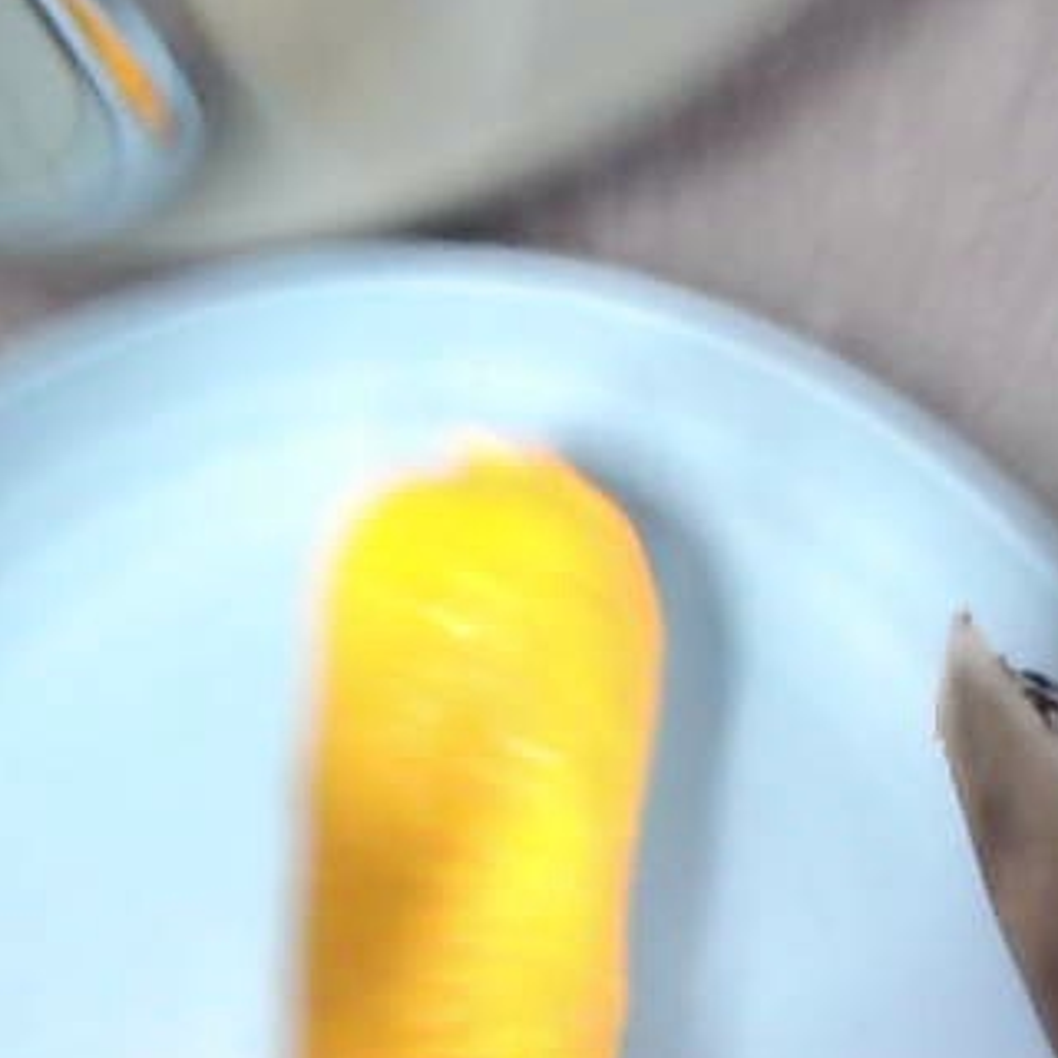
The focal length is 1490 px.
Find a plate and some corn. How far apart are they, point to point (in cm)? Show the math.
Plate: pixel (57, 616), depth: about 21.1 cm
Corn: pixel (481, 778), depth: about 16.9 cm
Gap across the image: about 6.0 cm
Depth gap = 21.1 - 16.9 = 4.2 cm
Total distance = sqrt(gap across the image^2 + depth gap^2) = sqrt(6.0^2 + 4.2^2) = 7.3 cm
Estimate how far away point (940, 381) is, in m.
0.210
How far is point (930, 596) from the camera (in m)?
0.185
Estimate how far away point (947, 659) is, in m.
0.184
